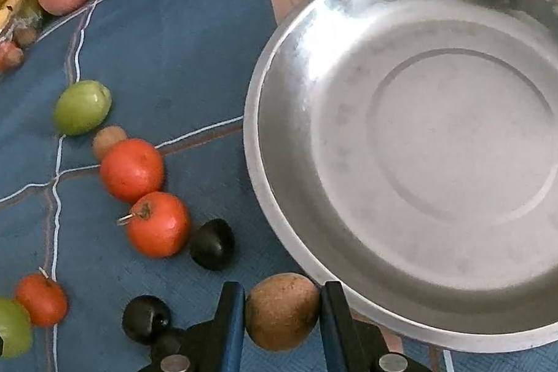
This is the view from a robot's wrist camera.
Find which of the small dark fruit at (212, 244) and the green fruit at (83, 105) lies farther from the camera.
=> the green fruit
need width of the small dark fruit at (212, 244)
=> 2.4 cm
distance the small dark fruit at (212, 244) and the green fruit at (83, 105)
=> 15.3 cm
